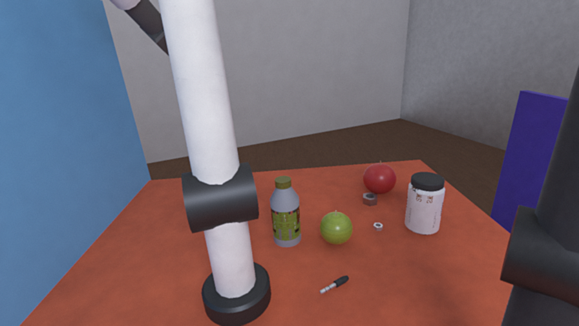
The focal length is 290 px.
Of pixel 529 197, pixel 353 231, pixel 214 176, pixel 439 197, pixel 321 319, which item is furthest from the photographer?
pixel 529 197

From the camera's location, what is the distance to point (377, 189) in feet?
2.279

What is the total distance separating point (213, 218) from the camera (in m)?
0.351

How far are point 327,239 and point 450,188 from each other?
0.384m

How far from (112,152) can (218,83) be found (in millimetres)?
511

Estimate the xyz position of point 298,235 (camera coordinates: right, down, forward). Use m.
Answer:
(0.017, 0.138, 0.563)

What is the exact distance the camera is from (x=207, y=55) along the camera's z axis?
320mm

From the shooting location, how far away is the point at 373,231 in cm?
58.7

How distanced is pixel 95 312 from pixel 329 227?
39.5cm

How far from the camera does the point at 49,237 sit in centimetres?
50.1

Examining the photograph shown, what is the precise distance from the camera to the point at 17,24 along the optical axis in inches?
18.52

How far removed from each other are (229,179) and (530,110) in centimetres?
88.5

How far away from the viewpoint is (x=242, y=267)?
15.78 inches

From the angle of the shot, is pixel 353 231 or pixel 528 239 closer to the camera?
pixel 528 239

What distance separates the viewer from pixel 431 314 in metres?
0.410

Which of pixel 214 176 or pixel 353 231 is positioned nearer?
pixel 214 176

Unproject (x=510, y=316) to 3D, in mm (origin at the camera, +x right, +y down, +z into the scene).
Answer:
(192, 134, 257)
